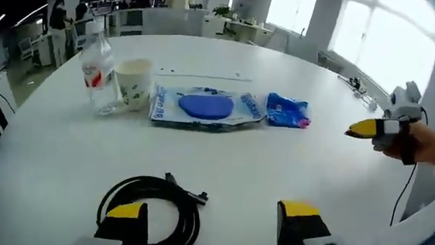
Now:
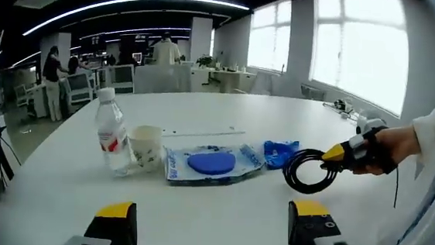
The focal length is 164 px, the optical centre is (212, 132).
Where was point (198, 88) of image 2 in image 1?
[210, 35]
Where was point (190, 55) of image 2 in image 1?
[207, 4]
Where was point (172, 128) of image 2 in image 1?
[170, 67]
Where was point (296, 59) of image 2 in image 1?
[318, 27]
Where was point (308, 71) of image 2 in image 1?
[328, 42]
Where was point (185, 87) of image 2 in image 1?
[196, 33]
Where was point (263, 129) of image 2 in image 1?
[271, 82]
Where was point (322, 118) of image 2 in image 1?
[335, 89]
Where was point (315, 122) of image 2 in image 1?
[327, 91]
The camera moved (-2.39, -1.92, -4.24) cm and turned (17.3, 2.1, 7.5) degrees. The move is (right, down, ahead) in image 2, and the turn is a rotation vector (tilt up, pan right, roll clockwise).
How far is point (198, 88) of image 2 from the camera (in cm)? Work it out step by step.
Match in image 1: (210, 35)
Lens distortion: too large to triangulate
Estimated depth ≈ 335.9 cm
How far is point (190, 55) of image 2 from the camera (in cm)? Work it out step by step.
Match in image 1: (207, 4)
Lens distortion: too large to triangulate
Estimated depth ≈ 536.0 cm
